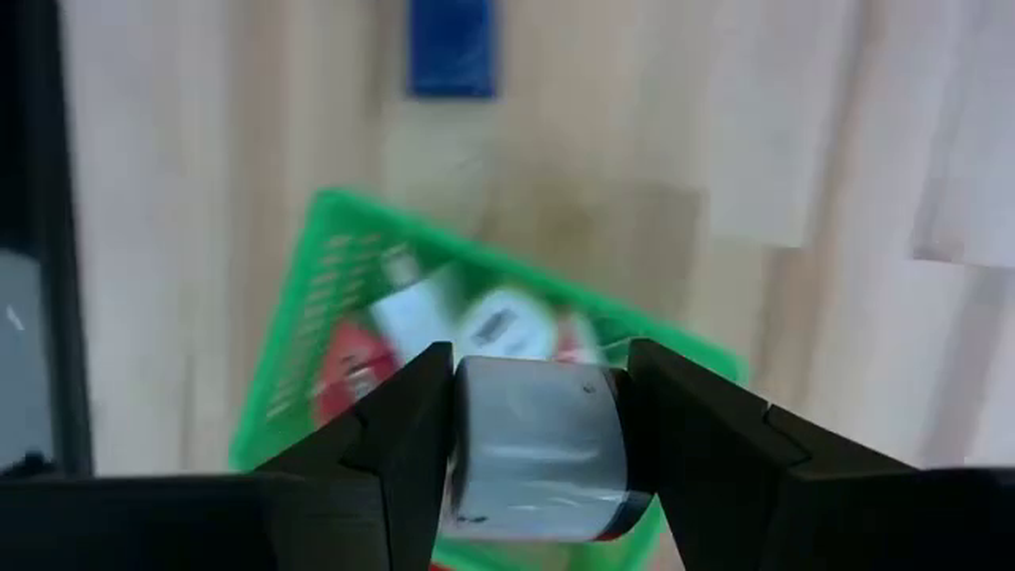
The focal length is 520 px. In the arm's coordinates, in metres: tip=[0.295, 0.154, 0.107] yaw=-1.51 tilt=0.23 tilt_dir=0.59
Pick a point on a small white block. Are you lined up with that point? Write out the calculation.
Small white block: at (533, 444)
Where the gripper would land: (557, 369)
Error right in the image: about -0.003 m
Error up in the image: about -0.005 m
Image right, in the arm's axes = (cos(yaw), sin(yaw)) = (cos(-1.51), sin(-1.51)) = (0.061, -0.998)
Image up, in the arm's axes = (-sin(yaw), cos(yaw)) = (0.998, 0.061)
Move = error right * image right + error up * image up = -0.003 * (0.061, -0.998) + (-0.005) * (0.998, 0.061) = (-0.005, 0.003) m
Goal = tip + move = (0.295, 0.154) + (-0.005, 0.003) = (0.290, 0.157) m
Distance to move = sqrt((-0.005)^2 + 0.003^2) = 0.006 m
Lined up (within 0.02 m)? 0.006 < 0.02, so yes
